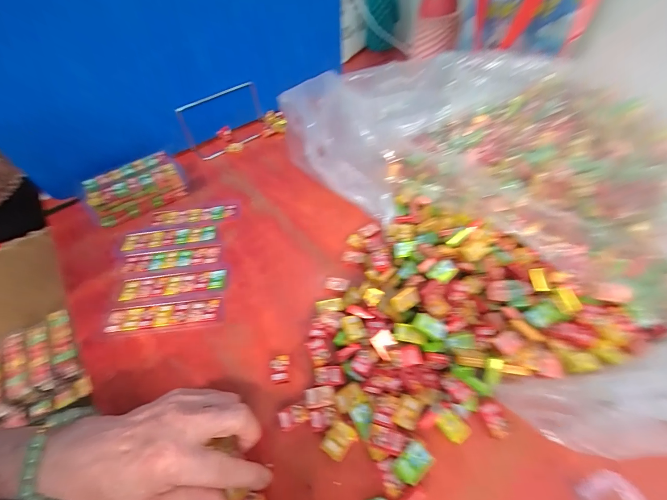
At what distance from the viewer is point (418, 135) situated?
0.383 metres

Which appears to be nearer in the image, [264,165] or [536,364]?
[536,364]

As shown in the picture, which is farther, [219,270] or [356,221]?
[356,221]

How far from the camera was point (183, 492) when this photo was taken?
21.7cm

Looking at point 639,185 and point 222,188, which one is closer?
point 639,185

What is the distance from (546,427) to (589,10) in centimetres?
57.8

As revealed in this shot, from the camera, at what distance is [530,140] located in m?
0.368

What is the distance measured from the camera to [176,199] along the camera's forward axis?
18.33 inches

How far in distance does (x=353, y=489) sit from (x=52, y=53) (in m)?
0.674

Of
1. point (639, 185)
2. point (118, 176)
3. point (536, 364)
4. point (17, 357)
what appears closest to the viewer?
point (536, 364)

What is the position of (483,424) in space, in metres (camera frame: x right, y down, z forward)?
(0.128, 0.149, 0.254)

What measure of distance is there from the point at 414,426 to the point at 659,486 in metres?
0.178

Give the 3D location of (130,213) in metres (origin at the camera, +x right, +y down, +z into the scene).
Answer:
(-0.302, -0.054, 0.445)

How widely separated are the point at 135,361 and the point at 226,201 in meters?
0.247

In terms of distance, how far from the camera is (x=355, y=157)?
1.399 feet

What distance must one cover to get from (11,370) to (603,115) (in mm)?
1003

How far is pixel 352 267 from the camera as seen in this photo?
14.42 inches

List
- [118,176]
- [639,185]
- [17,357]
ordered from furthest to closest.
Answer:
[17,357] > [118,176] > [639,185]

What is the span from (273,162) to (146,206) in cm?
21.1

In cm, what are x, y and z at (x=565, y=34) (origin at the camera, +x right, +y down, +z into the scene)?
(36.3, -33.7, 46.8)

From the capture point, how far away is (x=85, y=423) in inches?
9.37

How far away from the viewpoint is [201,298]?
34.9cm

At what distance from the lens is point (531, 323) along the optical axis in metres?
0.284
